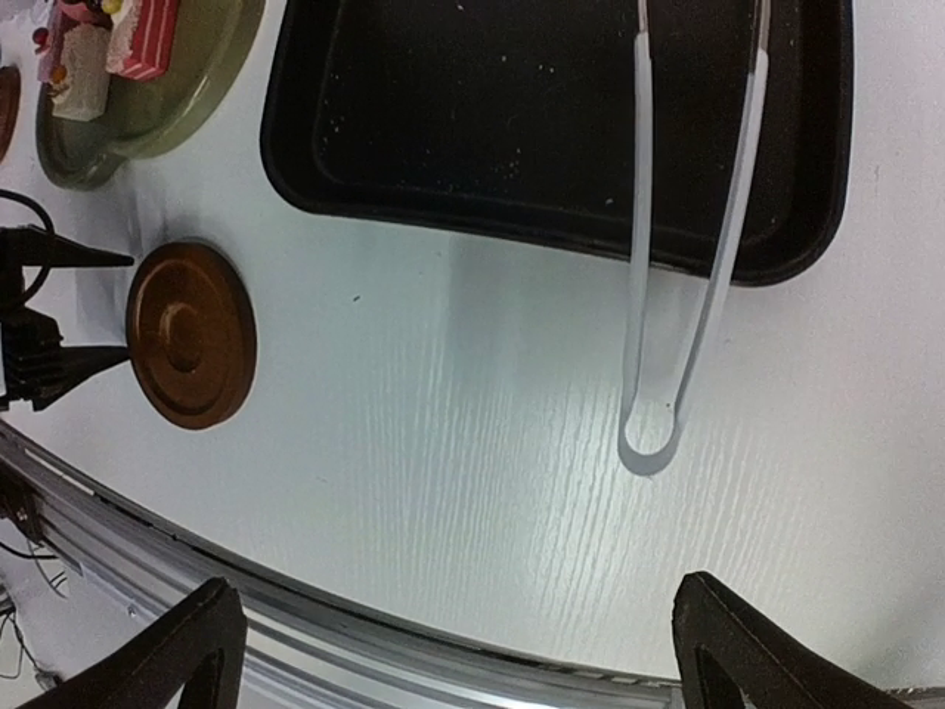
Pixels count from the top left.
Prompt: Advance the TCP 68 mm along its approach direction: would it remain short of the black tray located at [477, 117]?
Response: Yes

Prompt: Measure the sideways offset of the black tray located at [477, 117] from the jaws. Answer in millimetres.
Response: 9 mm right

Prompt: Is the black tray located at [477, 117] higher or lower than the gripper's aim point in the wrist camera, and by what distance? Answer in millimetres.
Response: 90 mm up

